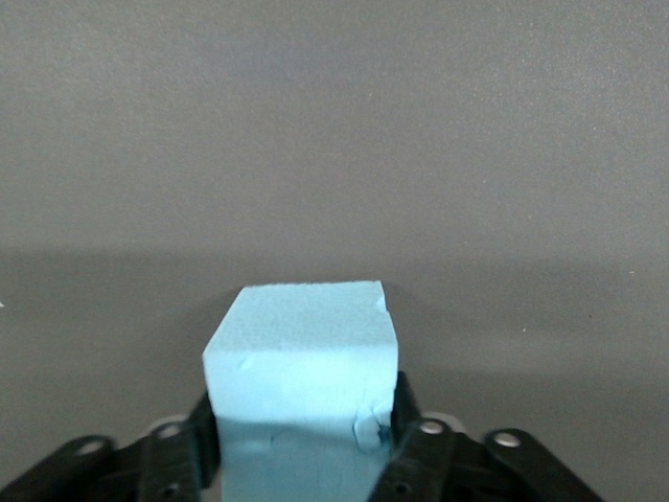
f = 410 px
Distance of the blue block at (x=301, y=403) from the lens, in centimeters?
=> 13.0
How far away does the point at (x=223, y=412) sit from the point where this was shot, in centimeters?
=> 13.0
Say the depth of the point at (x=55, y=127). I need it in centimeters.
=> 16.9
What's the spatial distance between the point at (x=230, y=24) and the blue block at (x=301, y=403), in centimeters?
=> 14.7
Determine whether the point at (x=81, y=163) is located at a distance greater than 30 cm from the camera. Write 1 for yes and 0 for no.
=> 0
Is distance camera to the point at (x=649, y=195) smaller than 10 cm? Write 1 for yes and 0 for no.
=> 0
